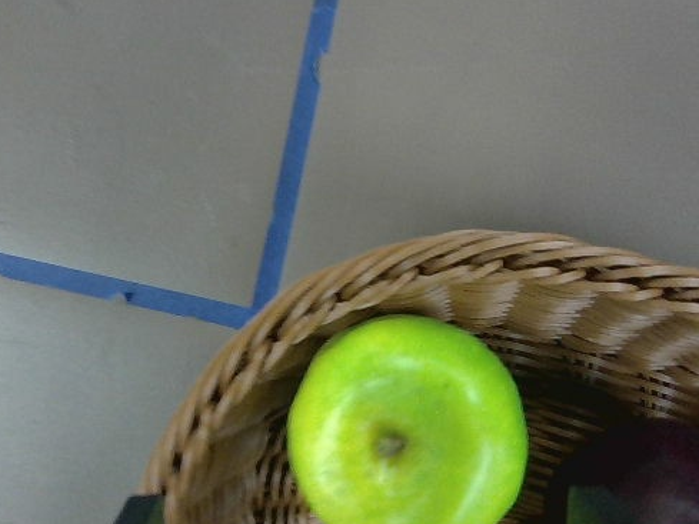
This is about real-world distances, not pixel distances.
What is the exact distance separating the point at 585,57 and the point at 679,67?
4.1 cm

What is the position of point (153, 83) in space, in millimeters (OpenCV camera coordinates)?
(-82, -75, 275)

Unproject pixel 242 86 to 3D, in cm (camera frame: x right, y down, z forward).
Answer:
(-4.5, -7.4, 27.8)

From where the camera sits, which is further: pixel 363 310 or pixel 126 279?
pixel 126 279

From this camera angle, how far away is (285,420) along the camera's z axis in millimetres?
266

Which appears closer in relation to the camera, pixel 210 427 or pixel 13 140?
pixel 210 427

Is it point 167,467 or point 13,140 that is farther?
point 13,140

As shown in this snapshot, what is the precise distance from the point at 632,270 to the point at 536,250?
0.031 metres

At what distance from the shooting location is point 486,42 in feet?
0.933

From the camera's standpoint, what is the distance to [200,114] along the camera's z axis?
0.909 ft

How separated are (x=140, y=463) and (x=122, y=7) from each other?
0.194 meters

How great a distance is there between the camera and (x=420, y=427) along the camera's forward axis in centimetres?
20.7

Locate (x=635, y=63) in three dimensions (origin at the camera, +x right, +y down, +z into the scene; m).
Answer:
(0.121, -0.084, 0.289)

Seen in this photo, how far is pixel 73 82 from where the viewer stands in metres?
0.273

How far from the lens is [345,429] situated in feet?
0.675

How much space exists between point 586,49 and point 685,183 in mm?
71

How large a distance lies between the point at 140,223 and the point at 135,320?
42mm

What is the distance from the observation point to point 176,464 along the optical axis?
212mm

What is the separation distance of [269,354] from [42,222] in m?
0.132

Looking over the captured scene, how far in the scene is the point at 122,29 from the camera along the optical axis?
27.4 centimetres

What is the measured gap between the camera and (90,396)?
279 mm
